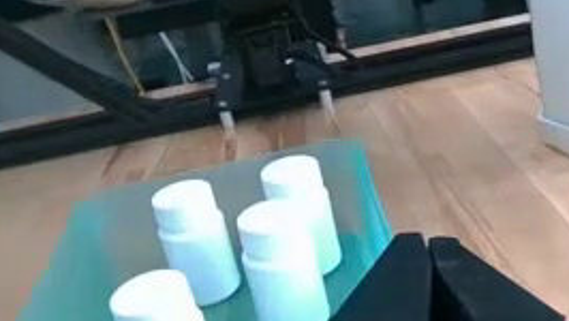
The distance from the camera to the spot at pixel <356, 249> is 46 centimeters.
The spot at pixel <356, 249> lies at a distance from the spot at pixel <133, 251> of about 15 centimeters.
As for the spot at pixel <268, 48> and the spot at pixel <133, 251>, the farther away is the spot at pixel <268, 48>.
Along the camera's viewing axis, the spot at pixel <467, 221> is 47 centimeters out.
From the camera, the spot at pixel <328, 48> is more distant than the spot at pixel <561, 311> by 47 centimeters.
